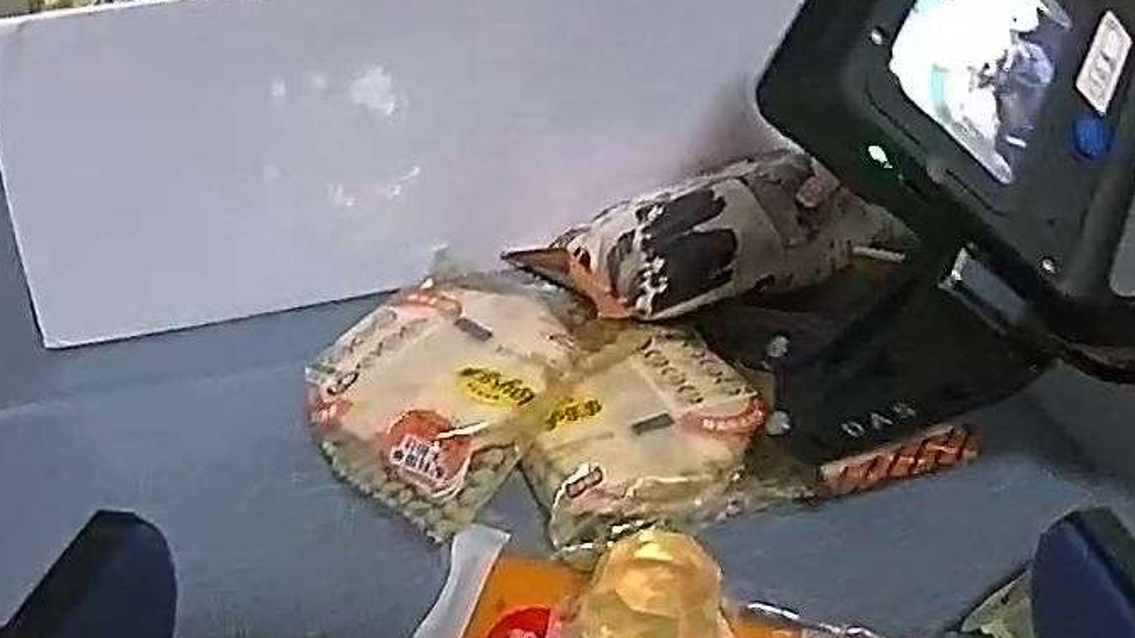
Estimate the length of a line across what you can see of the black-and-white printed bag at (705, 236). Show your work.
Actual size ≈ 4.4 cm
Edges: (686, 181), (729, 304)
Size in pixels = √((729 − 686)² + (304 − 181)²) = 130 px
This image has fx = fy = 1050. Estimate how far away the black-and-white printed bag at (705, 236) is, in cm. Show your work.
Depth = focal length × actual size / size in pixels = 1050 × 4.4 / 130 = 35.5 cm
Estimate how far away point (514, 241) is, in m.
0.37
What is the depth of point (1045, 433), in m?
0.34
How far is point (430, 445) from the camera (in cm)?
25.6
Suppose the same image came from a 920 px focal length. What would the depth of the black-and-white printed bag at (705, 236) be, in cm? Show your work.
Depth = focal length × actual size / size in pixels = 920 × 4.4 / 130 = 31.1 cm
